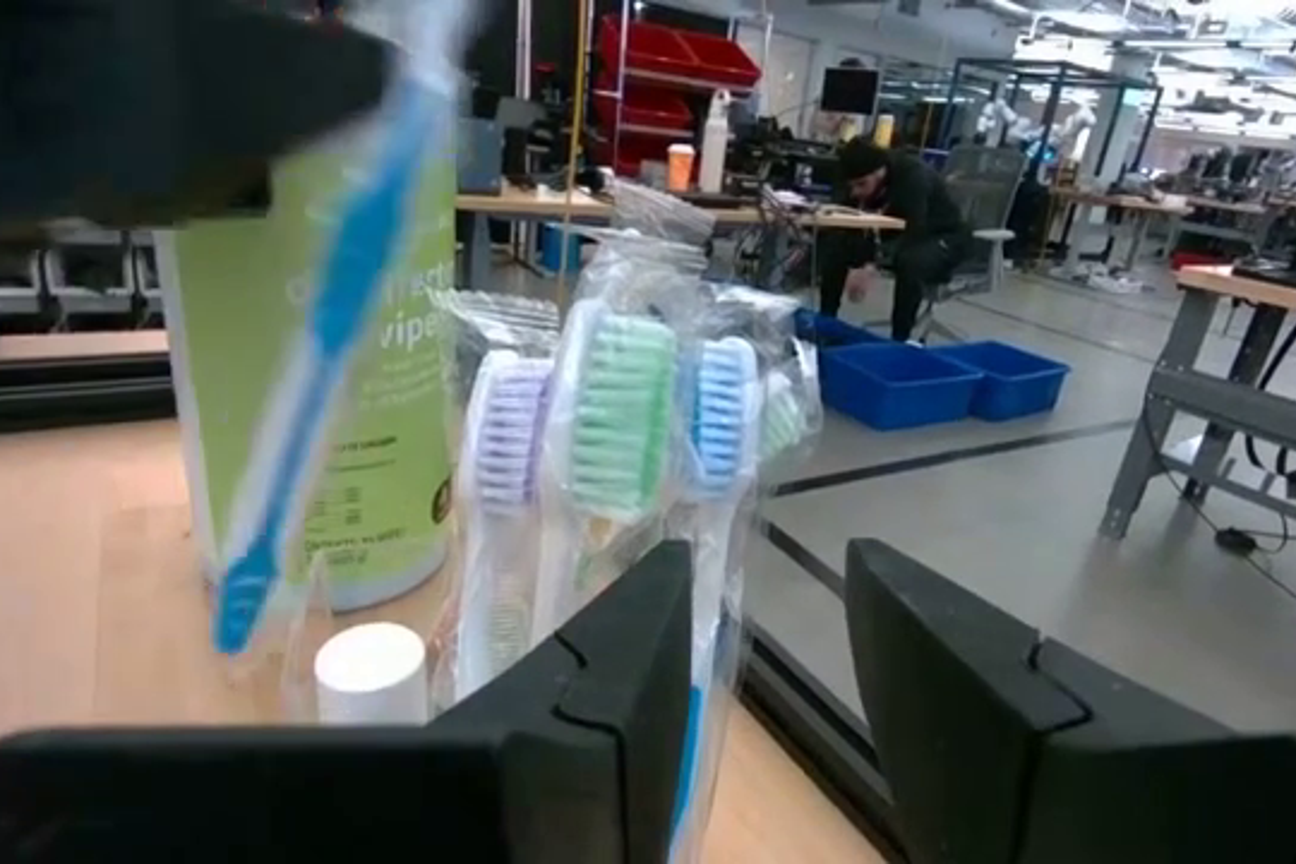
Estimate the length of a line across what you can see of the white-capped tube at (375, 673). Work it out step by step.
Physical size ≈ 2.3 cm
Endpoints: (315, 673), (428, 673)
Size in pixels = 428 - 315 = 113 px
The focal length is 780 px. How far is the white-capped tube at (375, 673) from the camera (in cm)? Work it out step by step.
Depth = focal length · physical size / size in pixels = 780 · 2.3 / 113 = 15.9 cm
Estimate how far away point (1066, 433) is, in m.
3.185
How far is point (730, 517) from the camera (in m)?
0.139
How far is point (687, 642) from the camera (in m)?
0.092
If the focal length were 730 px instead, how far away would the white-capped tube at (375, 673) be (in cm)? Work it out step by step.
Depth = focal length · physical size / size in pixels = 730 · 2.3 / 113 = 14.9 cm
